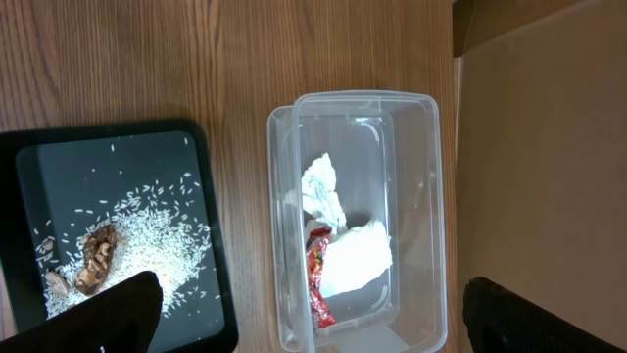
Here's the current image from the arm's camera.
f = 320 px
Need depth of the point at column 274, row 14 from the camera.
0.406 m
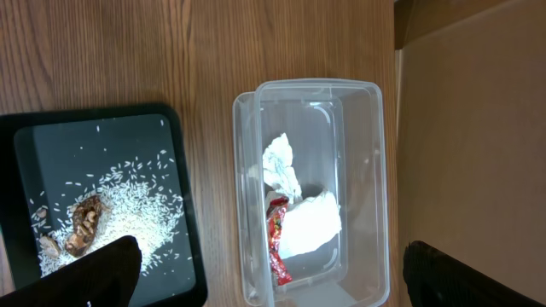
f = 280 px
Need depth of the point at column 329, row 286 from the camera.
0.458 m
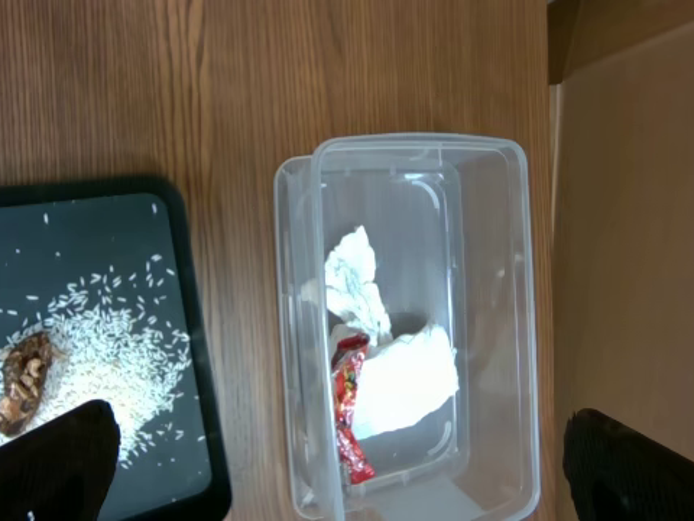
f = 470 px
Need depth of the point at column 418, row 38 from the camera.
0.462 m
